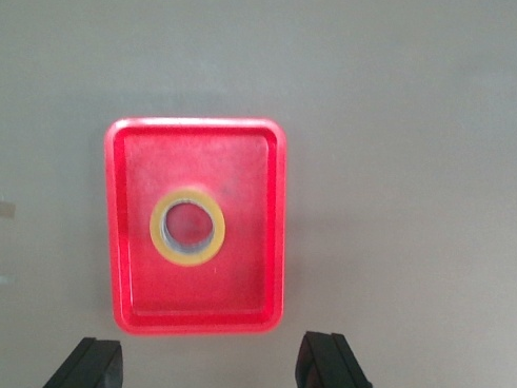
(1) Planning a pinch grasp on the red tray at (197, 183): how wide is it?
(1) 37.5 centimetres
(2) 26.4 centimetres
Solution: 2
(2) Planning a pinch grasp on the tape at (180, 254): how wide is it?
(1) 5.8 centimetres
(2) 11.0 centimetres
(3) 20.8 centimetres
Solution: 2
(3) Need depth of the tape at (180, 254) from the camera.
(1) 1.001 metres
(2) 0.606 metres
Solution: 2
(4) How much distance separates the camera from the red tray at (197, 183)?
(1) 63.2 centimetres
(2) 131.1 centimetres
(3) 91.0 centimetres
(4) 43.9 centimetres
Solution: 1
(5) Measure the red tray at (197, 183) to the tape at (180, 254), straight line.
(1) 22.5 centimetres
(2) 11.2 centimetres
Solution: 2
